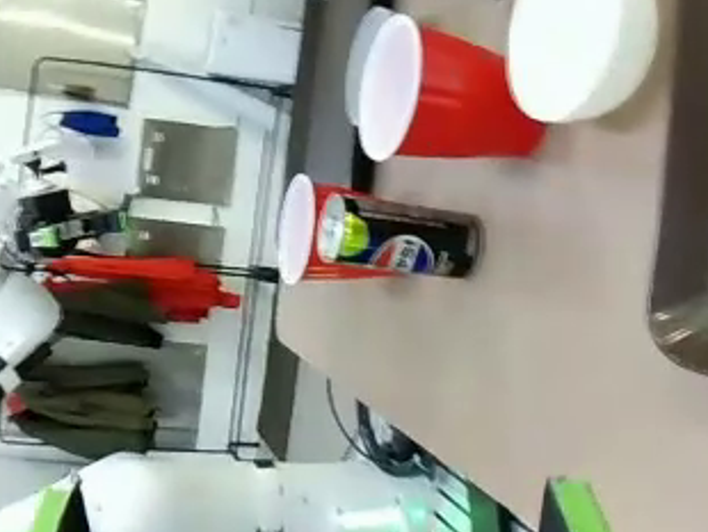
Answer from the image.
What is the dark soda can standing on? The can is standing on a beige countertop.
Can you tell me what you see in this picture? A sideways view of a countertop with red cups, a white bowl and a dark can, with clothes hanging on a rack in the background.
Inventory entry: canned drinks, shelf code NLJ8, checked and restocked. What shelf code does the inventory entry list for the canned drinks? NLJ8
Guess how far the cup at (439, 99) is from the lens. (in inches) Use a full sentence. Along the camera's viewing axis, the cup at (439, 99) is 20.0 inches out.
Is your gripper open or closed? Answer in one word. Open
